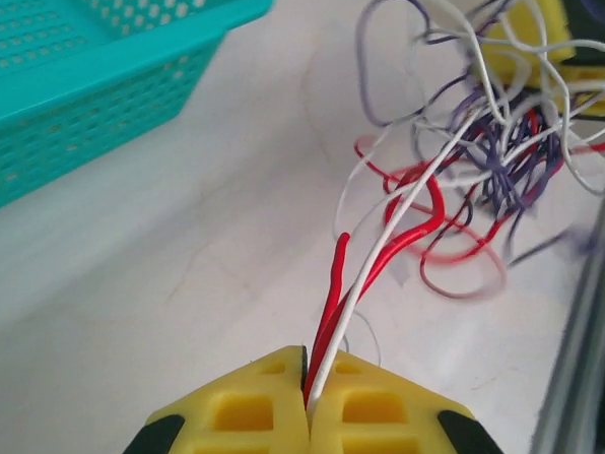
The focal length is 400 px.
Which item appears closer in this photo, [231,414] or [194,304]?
[231,414]

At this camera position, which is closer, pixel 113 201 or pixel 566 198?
pixel 113 201

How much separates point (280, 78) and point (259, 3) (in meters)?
0.139

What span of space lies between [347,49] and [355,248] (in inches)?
9.14

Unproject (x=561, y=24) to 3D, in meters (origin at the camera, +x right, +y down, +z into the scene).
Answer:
(0.092, -0.072, 0.139)

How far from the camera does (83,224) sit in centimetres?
22.1

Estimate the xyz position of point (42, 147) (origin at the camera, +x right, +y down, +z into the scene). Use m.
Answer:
(-0.120, -0.036, 0.182)

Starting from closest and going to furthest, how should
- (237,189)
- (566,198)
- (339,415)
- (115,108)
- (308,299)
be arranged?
(339,415) < (115,108) < (308,299) < (237,189) < (566,198)

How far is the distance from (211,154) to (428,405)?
0.239 meters

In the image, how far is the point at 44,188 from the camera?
0.223 meters

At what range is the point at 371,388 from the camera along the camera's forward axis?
0.237 ft

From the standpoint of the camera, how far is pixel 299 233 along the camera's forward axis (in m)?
0.267

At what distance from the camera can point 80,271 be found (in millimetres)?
208

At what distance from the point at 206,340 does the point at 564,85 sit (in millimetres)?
197

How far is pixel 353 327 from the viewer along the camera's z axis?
0.245 m

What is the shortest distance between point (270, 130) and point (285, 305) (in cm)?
13.9

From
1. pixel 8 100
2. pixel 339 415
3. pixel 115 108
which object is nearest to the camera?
pixel 339 415

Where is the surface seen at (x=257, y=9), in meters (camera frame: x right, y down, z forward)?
(-0.023, -0.111, 0.202)

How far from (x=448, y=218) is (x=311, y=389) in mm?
278

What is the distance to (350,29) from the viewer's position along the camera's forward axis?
0.424 meters

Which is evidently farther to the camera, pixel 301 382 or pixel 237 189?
pixel 237 189

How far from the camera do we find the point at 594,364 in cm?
29.5

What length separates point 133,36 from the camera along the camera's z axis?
0.160 m
